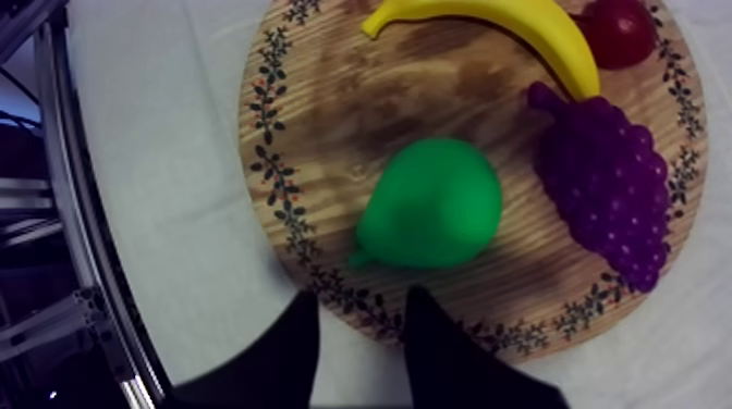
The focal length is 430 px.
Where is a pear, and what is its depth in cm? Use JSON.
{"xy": [428, 224], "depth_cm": 19.3}
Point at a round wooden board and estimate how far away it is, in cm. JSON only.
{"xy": [349, 96], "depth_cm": 25.0}
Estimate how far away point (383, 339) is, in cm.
23.5
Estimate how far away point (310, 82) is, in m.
0.249
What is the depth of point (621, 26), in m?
0.194
